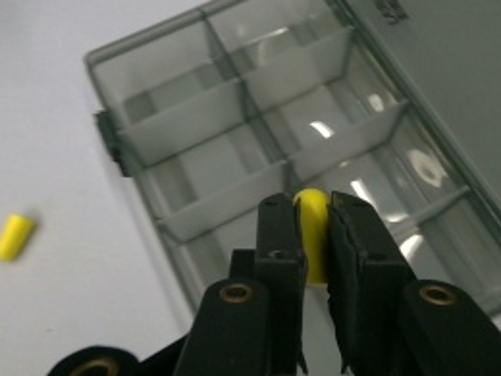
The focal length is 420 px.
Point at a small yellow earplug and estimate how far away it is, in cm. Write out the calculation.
Position in the image: (18, 228)
Edges: (2, 258), (23, 217)
Span in the image = sqrt((23 - 2)**2 + (258 - 217)**2) = 46 px
Physical span ~ 2.3 cm
Distance from the camera = focal length * physical span / span in the image = 420 * 2.3 / 46 = 21.0 cm
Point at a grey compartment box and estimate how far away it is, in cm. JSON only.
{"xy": [478, 93], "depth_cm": 23.5}
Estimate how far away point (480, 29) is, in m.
0.248
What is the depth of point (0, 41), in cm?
26.7
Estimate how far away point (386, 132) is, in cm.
21.5
